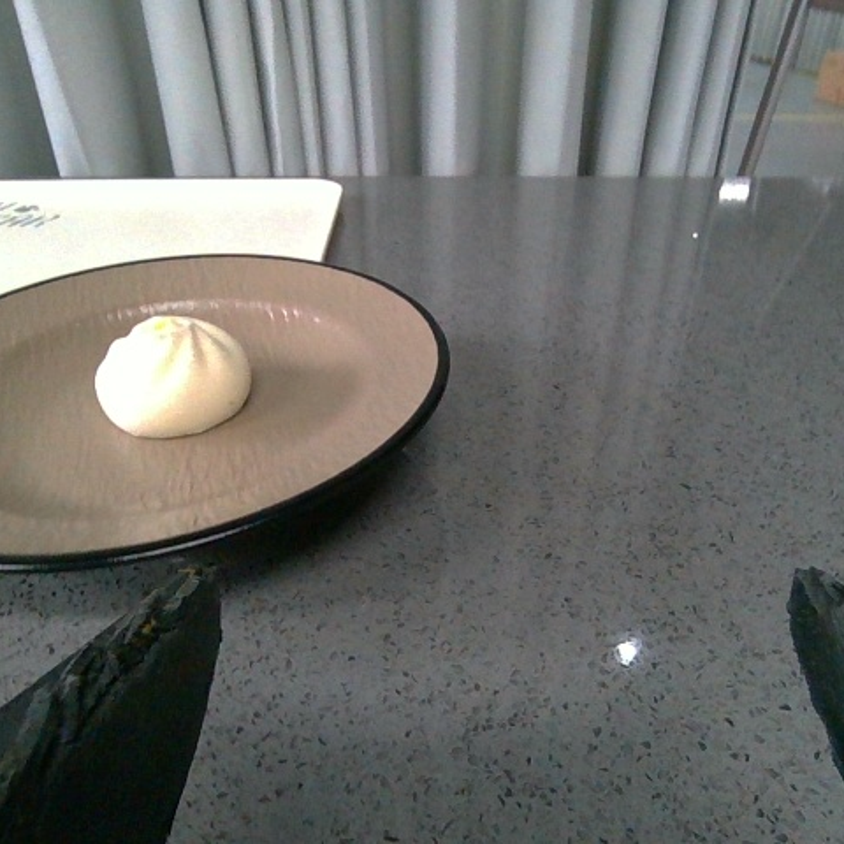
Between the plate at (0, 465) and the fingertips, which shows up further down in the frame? The fingertips
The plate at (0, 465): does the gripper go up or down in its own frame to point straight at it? Down
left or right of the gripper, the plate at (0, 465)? Left
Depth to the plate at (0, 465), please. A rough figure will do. ~10 inches
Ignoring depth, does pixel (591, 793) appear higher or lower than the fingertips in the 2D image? Lower
